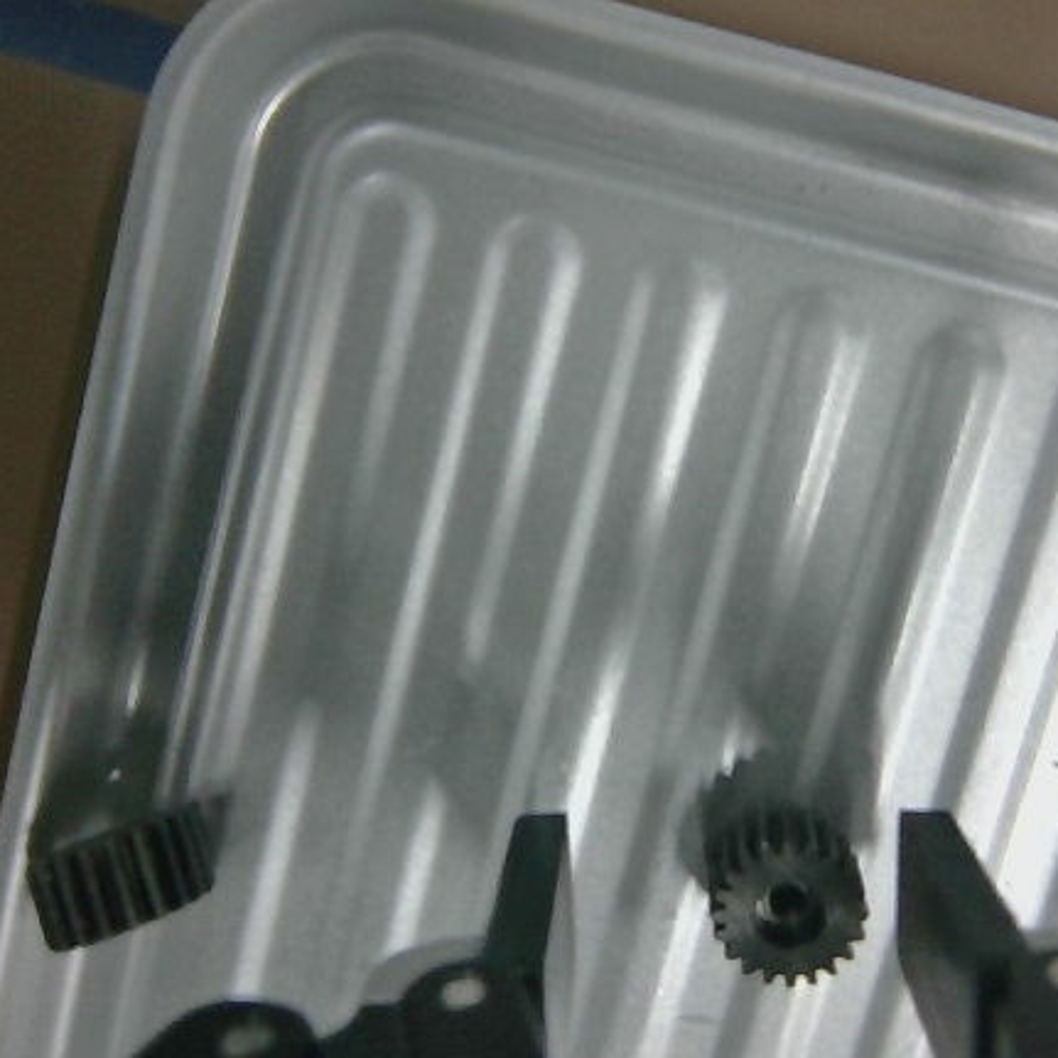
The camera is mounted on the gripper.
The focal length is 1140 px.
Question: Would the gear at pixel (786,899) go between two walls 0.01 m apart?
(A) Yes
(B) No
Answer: B

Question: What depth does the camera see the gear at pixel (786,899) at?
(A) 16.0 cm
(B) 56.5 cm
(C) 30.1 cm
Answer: A

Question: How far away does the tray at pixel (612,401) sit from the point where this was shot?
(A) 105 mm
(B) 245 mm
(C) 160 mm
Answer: C

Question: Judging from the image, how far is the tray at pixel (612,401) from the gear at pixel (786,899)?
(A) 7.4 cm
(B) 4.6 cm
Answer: A

